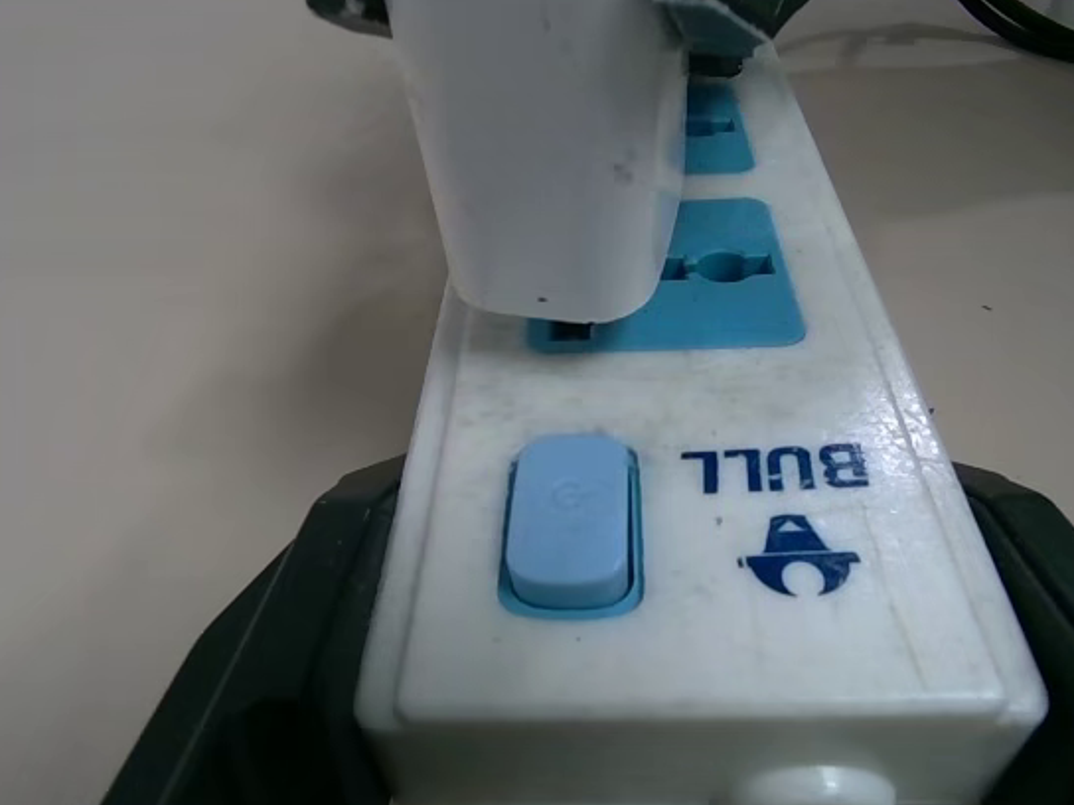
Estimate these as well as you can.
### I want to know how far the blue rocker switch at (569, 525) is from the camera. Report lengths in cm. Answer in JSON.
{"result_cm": 6.6}

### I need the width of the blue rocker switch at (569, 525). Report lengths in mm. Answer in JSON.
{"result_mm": 11}

